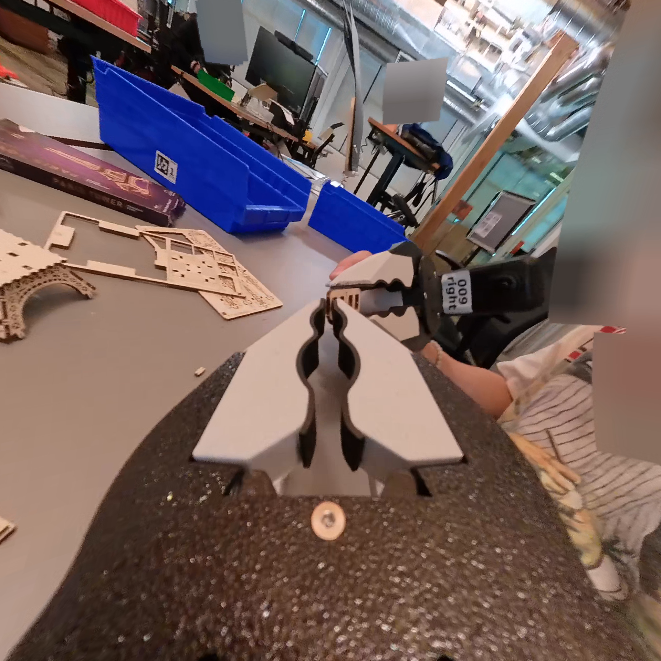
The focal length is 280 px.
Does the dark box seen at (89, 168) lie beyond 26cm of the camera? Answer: Yes
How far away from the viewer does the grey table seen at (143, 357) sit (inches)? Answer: 7.9
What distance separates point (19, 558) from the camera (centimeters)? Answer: 11.0
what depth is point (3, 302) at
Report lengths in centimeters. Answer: 16.1
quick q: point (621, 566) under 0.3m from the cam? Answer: Yes
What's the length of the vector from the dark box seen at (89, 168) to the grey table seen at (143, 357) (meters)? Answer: 0.285
